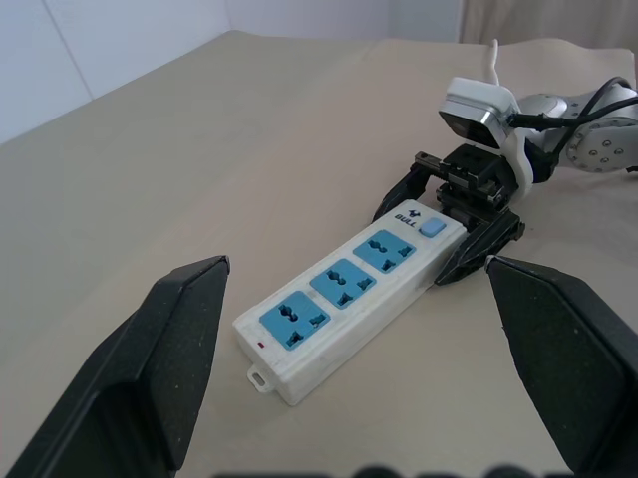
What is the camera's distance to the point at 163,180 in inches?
18.52

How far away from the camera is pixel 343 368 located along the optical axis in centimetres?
26.3

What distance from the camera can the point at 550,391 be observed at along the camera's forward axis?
3.02 inches

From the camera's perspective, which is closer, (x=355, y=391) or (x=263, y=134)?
(x=355, y=391)

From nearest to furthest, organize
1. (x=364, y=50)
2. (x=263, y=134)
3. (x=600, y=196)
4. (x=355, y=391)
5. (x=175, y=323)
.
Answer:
(x=175, y=323) < (x=355, y=391) < (x=600, y=196) < (x=263, y=134) < (x=364, y=50)

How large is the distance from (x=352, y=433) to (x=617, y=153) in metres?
0.296

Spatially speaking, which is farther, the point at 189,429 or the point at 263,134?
the point at 263,134

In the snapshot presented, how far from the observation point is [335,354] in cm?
25.3

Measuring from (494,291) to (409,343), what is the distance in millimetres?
180

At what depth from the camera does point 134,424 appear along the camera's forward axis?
61 mm

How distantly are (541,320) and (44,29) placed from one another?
2.514 feet

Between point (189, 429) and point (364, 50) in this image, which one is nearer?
point (189, 429)

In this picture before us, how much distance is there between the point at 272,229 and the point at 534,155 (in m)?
0.233

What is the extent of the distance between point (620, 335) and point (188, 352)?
0.248ft

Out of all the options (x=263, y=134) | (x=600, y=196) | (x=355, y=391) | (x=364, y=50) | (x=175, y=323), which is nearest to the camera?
(x=175, y=323)

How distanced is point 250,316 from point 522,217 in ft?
0.829

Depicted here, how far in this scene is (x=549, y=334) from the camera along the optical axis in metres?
0.076

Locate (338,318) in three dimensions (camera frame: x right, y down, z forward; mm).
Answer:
(12, 51, 254)

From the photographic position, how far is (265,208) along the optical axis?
40.1cm

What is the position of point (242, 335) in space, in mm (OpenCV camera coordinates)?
(-50, 62, 253)

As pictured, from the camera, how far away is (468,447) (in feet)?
0.708

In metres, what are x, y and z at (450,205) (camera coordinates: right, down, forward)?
(0.107, -0.028, 0.322)

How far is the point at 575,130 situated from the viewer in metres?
0.306
